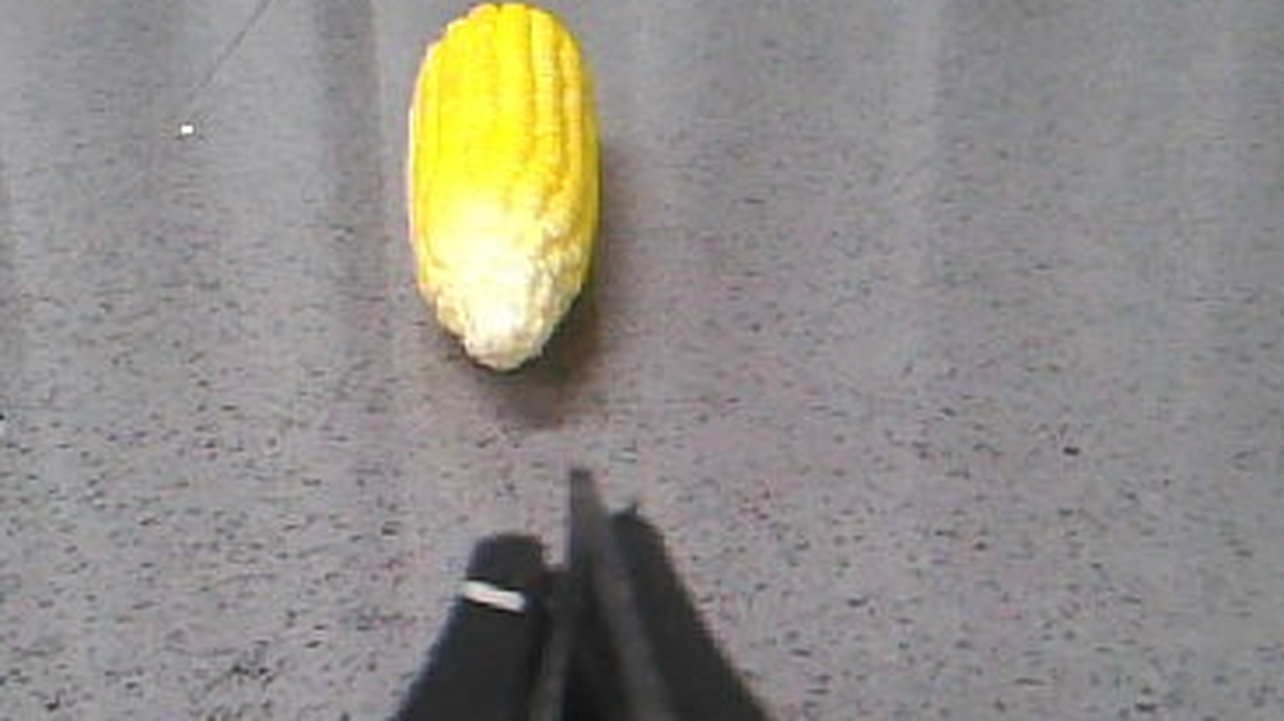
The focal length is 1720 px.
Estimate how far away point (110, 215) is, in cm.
48.6
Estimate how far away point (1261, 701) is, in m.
0.273
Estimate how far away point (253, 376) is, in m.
0.389
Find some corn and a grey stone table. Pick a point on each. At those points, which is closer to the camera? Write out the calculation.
Corn: pixel (509, 180), depth ≈ 38.8 cm
Grey stone table: pixel (1184, 439), depth ≈ 35.1 cm
Compare the depths: 35.1 < 38.8
Answer: grey stone table
